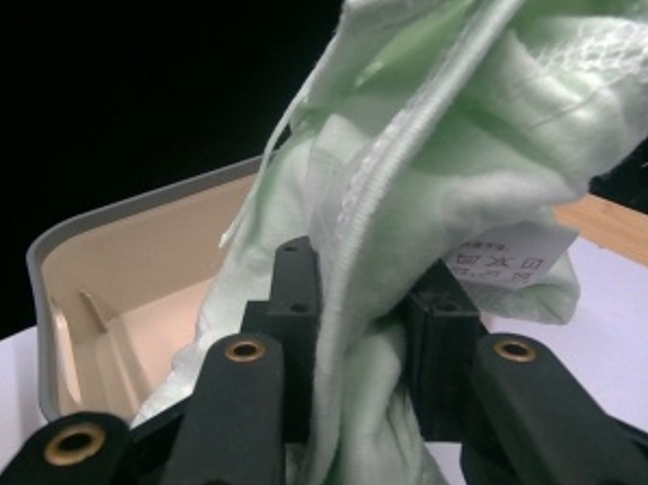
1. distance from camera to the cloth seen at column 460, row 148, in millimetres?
Roughly 81 millimetres from the viewpoint.
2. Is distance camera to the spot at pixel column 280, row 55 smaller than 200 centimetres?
Yes
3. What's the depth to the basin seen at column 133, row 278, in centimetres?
Close to 35.7 centimetres.
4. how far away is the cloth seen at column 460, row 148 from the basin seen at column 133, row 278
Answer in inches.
They're about 12.9 inches apart.
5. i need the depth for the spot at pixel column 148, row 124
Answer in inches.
Approximately 33.0 inches.
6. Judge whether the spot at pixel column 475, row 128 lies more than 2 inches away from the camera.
Yes
